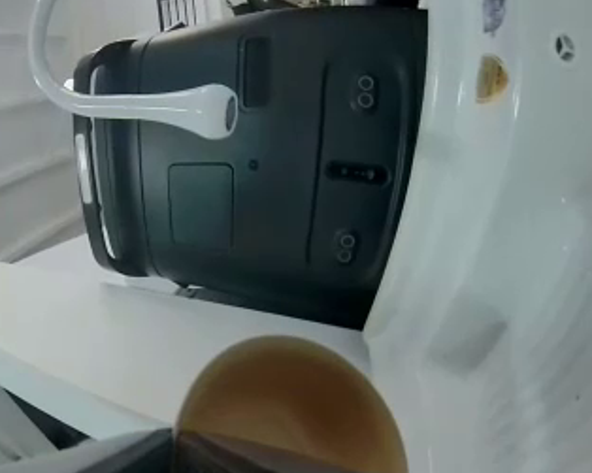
Question: Check if the spot at column 442, row 340 is closer to camera than the spot at column 200, row 468.
(a) Yes
(b) No
Answer: (b) No

Question: Which is nearer to us in this shot, the spot at column 44, row 466 or the spot at column 159, row 97?
(a) the spot at column 44, row 466
(b) the spot at column 159, row 97
Answer: (a) the spot at column 44, row 466

Question: What distance is the spot at column 334, row 251 from the camera at?
(a) 49.2 cm
(b) 25.5 cm
Answer: (a) 49.2 cm

Question: Is the camera closer to the spot at column 4, row 198 than to the spot at column 278, row 289?
(a) No
(b) Yes
Answer: (a) No

Question: Let me check the distance from the spot at column 200, row 468 to the spot at column 278, row 289.
(a) 45.6 cm
(b) 21.9 cm
Answer: (a) 45.6 cm

Question: Taking depth into account, what's the distance between the spot at column 442, row 340 and the spot at column 159, row 97?
(a) 29.7 cm
(b) 17.1 cm
Answer: (a) 29.7 cm

